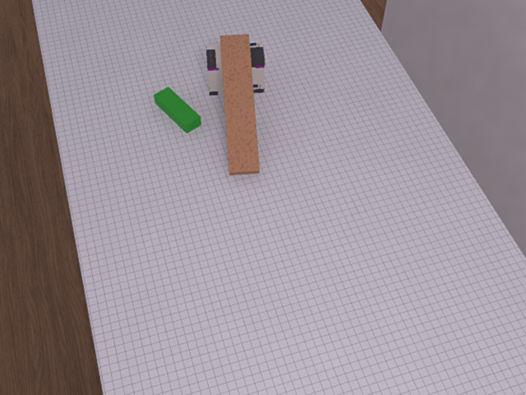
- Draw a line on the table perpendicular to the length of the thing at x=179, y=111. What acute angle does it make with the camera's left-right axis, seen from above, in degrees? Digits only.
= 41
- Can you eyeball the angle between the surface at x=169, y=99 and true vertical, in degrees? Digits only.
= 90
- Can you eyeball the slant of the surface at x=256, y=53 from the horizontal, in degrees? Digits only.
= 0
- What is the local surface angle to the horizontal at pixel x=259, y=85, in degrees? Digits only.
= 90
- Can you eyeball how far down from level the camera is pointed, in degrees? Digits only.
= 53
